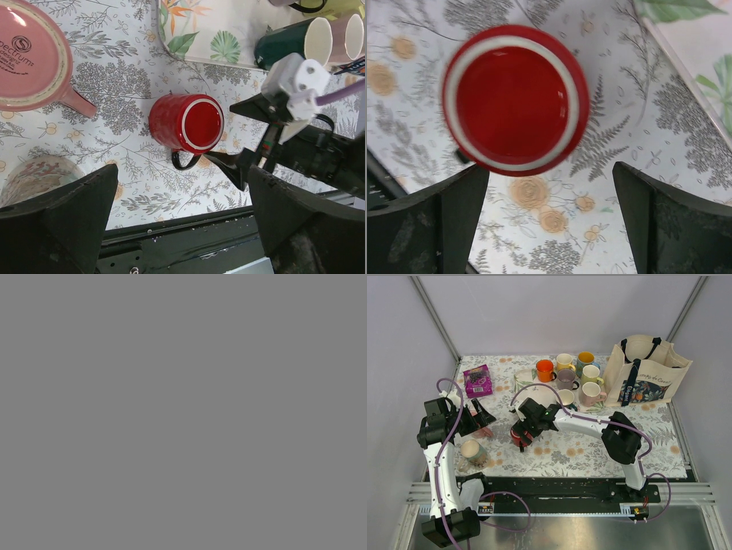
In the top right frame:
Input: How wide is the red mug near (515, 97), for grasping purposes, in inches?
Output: 3.0 inches
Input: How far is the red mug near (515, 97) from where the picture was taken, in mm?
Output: 118 millimeters
